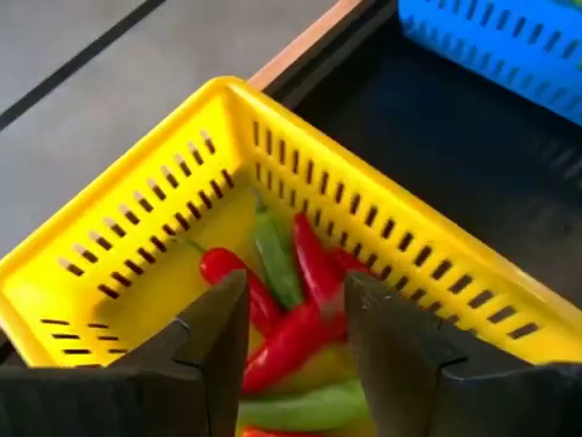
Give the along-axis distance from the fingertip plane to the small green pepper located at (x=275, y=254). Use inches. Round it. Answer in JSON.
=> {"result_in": 2}
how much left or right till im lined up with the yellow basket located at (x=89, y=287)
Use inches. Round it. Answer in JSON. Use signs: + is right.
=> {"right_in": -3}
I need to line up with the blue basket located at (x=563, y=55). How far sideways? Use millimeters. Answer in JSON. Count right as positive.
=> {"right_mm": 110}
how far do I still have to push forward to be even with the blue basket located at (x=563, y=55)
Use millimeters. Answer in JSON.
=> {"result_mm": 74}
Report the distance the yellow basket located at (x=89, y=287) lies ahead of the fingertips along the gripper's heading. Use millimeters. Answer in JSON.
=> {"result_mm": 41}
